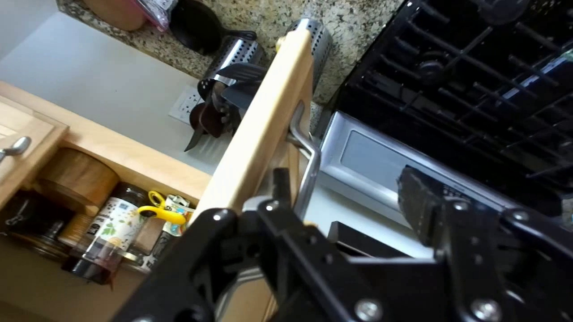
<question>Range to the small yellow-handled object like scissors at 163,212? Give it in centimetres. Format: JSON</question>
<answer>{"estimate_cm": 52}</answer>
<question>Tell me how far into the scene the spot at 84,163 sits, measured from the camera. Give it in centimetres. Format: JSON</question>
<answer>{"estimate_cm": 48}</answer>
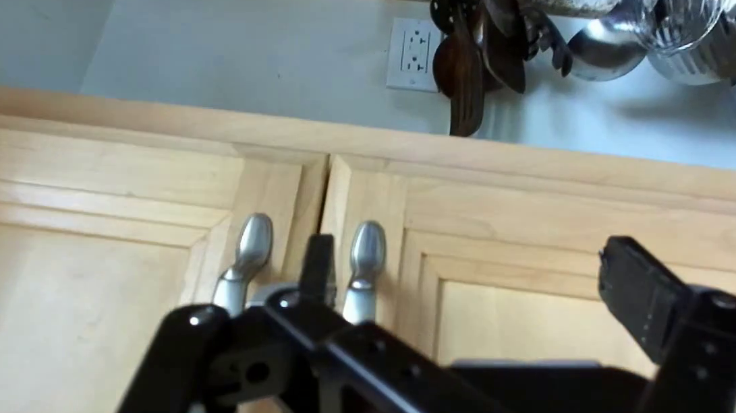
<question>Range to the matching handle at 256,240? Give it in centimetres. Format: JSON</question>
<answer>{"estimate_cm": 22}</answer>
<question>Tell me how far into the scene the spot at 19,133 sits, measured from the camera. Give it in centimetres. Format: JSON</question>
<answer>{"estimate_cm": 25}</answer>
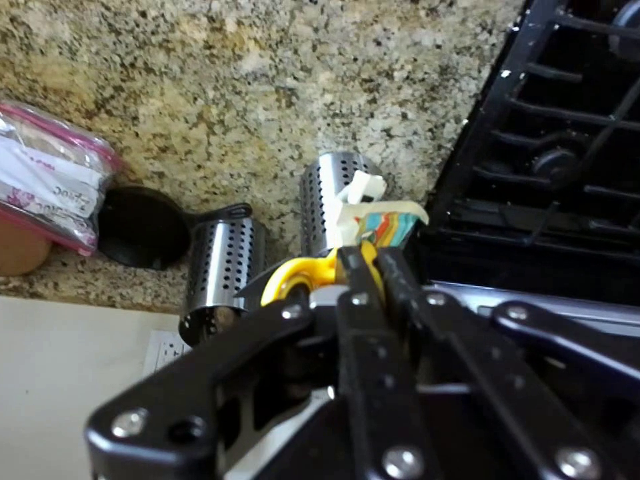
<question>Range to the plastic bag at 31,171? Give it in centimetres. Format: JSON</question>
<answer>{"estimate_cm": 58}</answer>
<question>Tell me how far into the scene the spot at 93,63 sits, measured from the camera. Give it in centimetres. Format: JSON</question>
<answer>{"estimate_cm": 57}</answer>
